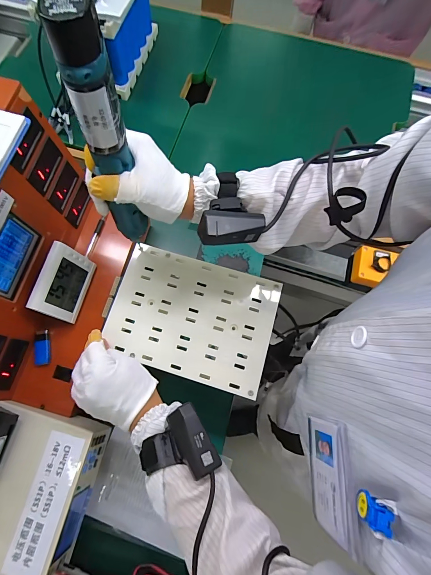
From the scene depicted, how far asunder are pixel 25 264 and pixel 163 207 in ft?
0.886

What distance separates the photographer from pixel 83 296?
50.9cm

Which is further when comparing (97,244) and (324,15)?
(324,15)

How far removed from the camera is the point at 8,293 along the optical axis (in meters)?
0.416

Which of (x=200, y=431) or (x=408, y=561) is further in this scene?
(x=200, y=431)

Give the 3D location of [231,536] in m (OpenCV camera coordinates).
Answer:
(0.013, 0.217, 0.268)

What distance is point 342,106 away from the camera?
0.865 metres

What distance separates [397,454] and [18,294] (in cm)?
48.5

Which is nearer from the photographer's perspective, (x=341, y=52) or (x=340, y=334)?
(x=340, y=334)

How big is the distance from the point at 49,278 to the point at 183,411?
291 mm

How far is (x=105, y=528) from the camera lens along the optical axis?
50.0 centimetres

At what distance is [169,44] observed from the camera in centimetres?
76.8

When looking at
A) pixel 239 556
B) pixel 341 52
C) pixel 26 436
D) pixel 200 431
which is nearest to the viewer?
pixel 239 556

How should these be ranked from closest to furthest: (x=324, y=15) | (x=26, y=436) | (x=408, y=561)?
(x=408, y=561) → (x=26, y=436) → (x=324, y=15)

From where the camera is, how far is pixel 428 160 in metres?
0.277

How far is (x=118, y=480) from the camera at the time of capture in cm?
52.2

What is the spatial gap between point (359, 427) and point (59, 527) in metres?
0.407

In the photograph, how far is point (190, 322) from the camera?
44.5 cm

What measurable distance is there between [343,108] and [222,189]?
29.06 inches

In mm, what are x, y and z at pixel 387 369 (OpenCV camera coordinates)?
(132, 64, 250)

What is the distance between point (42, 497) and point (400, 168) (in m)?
0.576

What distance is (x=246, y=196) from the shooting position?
337mm

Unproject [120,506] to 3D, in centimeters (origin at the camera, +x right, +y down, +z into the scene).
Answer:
(-16.5, 37.8, 51.1)
